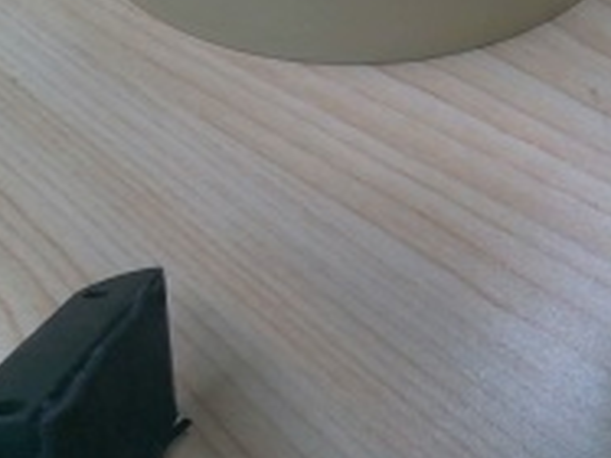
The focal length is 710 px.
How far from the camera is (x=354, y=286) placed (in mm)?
113

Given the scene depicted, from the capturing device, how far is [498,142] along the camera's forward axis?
0.411ft

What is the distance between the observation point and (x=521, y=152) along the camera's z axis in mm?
124

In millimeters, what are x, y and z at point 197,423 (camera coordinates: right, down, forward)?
(-15, 28, 104)

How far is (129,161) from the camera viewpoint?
0.13 m

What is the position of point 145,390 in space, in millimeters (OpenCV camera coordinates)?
(-17, 18, 80)

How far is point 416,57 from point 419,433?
0.235ft

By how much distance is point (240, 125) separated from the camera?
0.13 m

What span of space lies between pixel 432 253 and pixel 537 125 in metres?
0.03

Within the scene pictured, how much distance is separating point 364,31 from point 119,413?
85 mm

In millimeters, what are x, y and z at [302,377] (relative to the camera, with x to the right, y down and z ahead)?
(0, 22, 106)

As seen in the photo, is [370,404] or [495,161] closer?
[370,404]

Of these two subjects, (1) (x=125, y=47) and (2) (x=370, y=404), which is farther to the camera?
(1) (x=125, y=47)

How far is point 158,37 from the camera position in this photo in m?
0.15

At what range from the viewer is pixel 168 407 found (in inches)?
3.64

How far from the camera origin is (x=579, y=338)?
10.5 cm

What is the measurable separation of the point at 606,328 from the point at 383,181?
44mm

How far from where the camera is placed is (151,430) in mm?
81

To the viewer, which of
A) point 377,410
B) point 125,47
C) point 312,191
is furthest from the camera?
point 125,47

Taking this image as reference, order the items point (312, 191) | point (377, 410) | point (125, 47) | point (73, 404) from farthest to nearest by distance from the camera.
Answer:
point (125, 47), point (312, 191), point (377, 410), point (73, 404)

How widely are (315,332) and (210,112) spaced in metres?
0.05

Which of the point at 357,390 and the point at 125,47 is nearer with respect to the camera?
the point at 357,390

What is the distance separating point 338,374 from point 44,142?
0.07 meters
